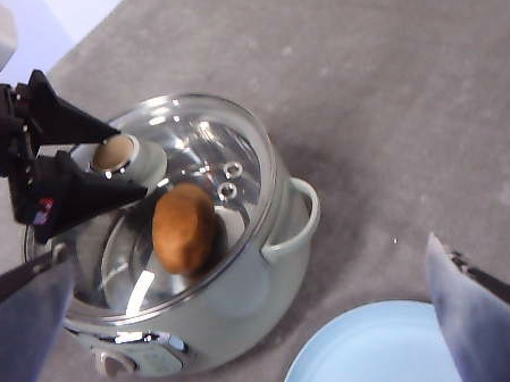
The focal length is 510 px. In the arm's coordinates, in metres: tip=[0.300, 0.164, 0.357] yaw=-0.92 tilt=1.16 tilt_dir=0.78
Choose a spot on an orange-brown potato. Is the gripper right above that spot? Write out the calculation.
Orange-brown potato: pixel (185, 226)
Going straight down, the gripper lands: below the image
Offset right in the image ≈ -0.126 m
Offset up in the image ≈ 0.201 m
Image right, in the arm's axes = (cos(yaw), sin(yaw)) = (cos(-0.92), sin(-0.92)) = (0.606, -0.796)
Image up, in the arm's axes = (-sin(yaw), cos(yaw)) = (0.796, 0.606)
Move = offset right * image right + offset up * image up = -0.126 * (0.606, -0.796) + 0.201 * (0.796, 0.606) = (0.084, 0.222) m
Goal = tip + move = (0.300, 0.164) + (0.084, 0.222) = (0.384, 0.386) m
Length of the move = sqrt(0.084^2 + 0.222^2) = 0.237 m
Lined up (within 0.02 m)? 0.237 >= 0.02, so no
